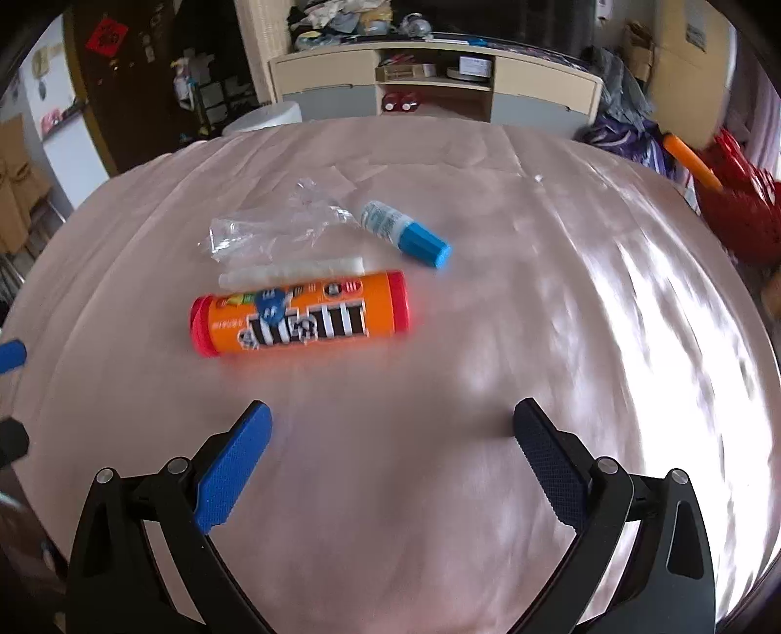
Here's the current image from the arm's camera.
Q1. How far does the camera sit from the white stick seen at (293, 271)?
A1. 161 millimeters

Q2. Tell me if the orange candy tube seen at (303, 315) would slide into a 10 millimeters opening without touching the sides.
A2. No

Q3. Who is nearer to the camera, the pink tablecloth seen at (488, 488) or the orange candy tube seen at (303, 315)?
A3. The pink tablecloth

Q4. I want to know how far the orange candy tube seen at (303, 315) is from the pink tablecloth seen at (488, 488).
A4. 99 millimeters

